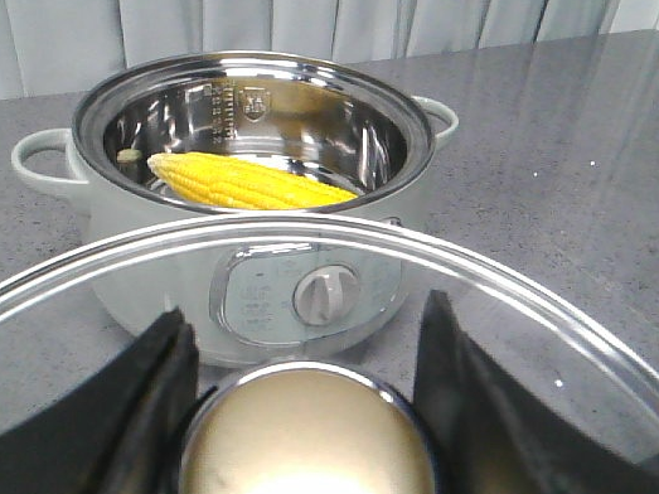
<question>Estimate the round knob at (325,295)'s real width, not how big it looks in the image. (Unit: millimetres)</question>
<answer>~38 millimetres</answer>
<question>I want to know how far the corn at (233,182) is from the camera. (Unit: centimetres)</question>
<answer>~42.8 centimetres</answer>
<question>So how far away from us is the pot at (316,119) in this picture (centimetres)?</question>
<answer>~50.9 centimetres</answer>
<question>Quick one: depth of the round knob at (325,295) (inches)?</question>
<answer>~13.6 inches</answer>
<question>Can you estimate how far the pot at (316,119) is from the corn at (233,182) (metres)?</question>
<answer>~0.115 metres</answer>
